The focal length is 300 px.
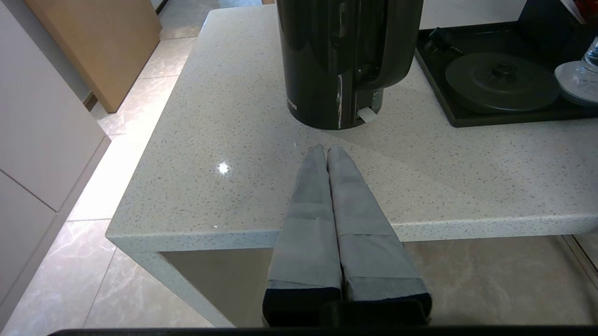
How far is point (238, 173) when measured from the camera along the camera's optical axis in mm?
372

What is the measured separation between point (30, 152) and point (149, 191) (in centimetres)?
150.3

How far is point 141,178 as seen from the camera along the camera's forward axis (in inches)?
15.22

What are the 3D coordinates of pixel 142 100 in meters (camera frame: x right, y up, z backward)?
(-1.185, 0.538, -2.283)

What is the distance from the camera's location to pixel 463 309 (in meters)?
0.992

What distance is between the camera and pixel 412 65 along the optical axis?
0.494m

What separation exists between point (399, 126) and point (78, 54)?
2.167 m

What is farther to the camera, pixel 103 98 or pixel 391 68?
pixel 103 98

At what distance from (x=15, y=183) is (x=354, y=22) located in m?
1.706

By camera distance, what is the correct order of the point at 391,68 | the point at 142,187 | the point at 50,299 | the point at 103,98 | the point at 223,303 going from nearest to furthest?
the point at 391,68
the point at 142,187
the point at 223,303
the point at 50,299
the point at 103,98

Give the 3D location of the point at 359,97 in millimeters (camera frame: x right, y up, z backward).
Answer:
(71, 88, -363)

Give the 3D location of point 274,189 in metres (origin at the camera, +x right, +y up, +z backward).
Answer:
(-0.029, -0.021, -0.352)

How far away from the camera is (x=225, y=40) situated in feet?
2.013

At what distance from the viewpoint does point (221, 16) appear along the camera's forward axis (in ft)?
2.292

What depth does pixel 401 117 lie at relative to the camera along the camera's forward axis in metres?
0.415

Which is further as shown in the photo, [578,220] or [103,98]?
[103,98]

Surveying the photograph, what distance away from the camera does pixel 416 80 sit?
467 millimetres

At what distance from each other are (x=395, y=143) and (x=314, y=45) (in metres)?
0.156

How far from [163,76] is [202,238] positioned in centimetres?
253.6

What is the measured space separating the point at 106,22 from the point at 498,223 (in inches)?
104.92

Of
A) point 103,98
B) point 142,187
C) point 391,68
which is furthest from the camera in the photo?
point 103,98

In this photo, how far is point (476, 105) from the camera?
0.392 metres

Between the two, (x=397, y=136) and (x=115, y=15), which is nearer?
(x=397, y=136)
